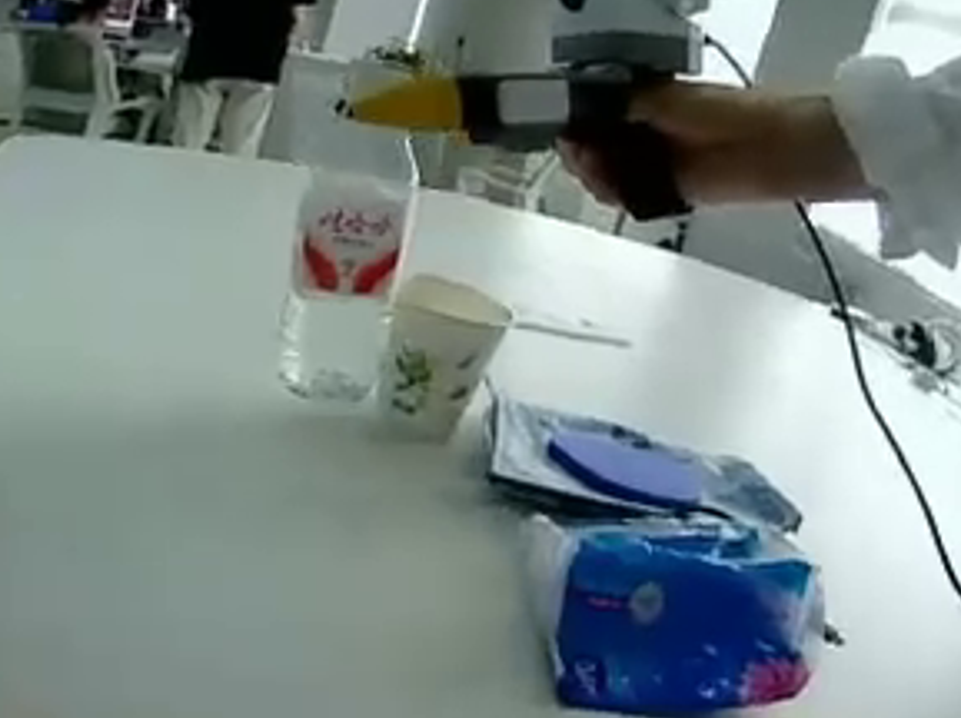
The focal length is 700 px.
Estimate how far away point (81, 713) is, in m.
0.209
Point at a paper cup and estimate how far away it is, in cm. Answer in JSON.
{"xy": [443, 324], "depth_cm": 37.9}
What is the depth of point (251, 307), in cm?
53.1
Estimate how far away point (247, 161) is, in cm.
102.9
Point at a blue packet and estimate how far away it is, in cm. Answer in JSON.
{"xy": [673, 616], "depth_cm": 29.4}
